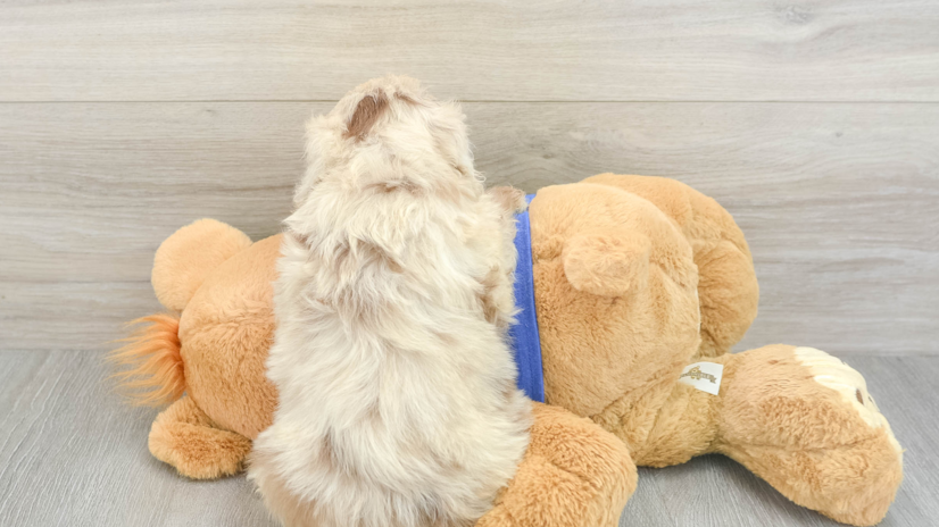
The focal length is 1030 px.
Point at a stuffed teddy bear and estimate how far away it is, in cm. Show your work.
Pixel: (593, 367)
Edges: (127, 344), (872, 401)
Apparent size = √((872 - 127)² + (401 - 344)²) = 747 px
Real size ≈ 46.1 cm
Depth = focal length × real size / apparent size = 1030 × 46.1 / 747 = 63.6 cm
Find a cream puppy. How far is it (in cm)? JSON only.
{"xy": [393, 340], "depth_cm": 55.8}
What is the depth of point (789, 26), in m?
0.717
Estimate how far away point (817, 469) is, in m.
0.627
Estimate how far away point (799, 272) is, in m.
0.800
